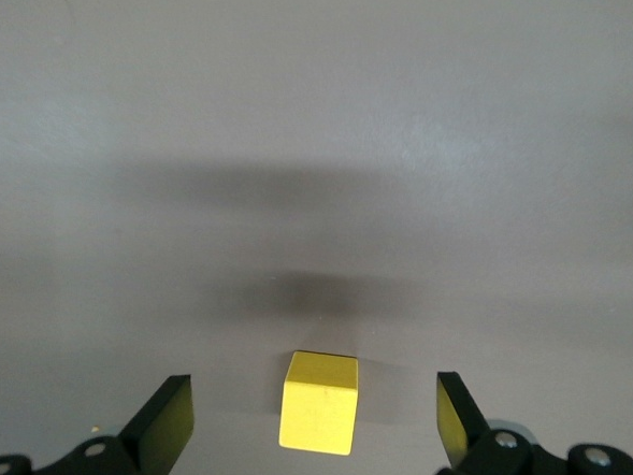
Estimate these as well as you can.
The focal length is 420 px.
Q1. How much approach distance remains between the fingertips and the block at (319,403) (inches)?
A1. 4.2

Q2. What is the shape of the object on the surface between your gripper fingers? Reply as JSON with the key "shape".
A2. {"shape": "cube-like block"}

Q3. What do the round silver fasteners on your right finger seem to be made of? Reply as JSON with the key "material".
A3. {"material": "metal"}

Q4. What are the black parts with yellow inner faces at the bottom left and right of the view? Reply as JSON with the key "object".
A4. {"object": "gripper fingers"}

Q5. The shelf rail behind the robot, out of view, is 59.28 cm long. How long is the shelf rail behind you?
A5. The shelf rail is 59.28 cm long.

